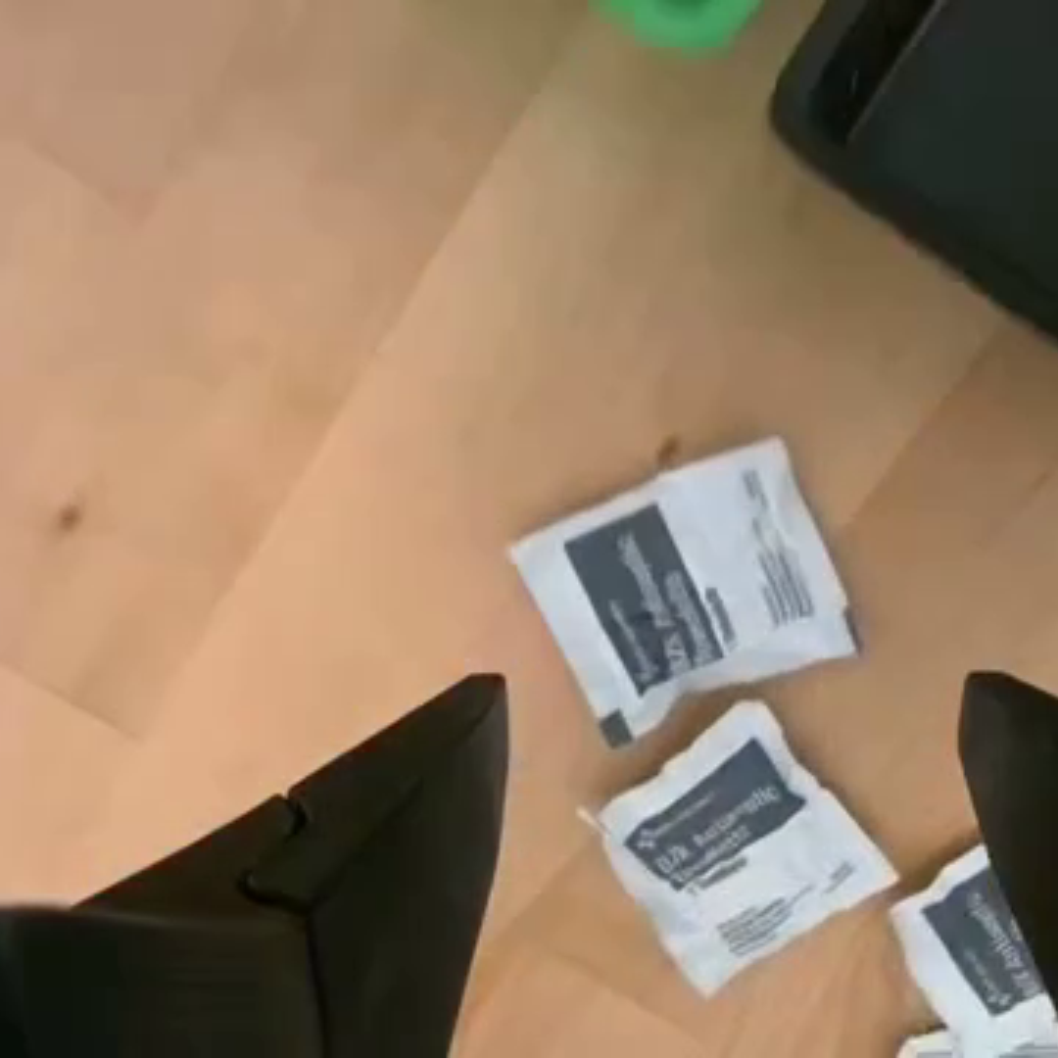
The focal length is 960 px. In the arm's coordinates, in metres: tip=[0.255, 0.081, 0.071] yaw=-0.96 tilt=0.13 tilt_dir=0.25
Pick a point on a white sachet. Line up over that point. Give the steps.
White sachet: pixel (742, 853)
Where the gripper would land: (679, 547)
Offset right in the image ≈ 0.014 m
Offset up in the image ≈ -0.067 m
Image right, in the arm's axes = (cos(yaw), sin(yaw)) = (cos(-0.96), sin(-0.96)) = (0.574, -0.819)
Image up, in the arm's axes = (-sin(yaw), cos(yaw)) = (0.819, 0.574)
Move = offset right × image right + offset up × image up = 0.014 × (0.574, -0.819) + (-0.067) × (0.819, 0.574) = (-0.047, -0.050) m
Target = tip + move = (0.255, 0.081) + (-0.047, -0.050) = (0.208, 0.031) m
Distance to move = √((-0.047)² + (-0.050)²) = 0.069 m
Lined up already (within 0.02 m)? 0.069 ≥ 0.02, so no
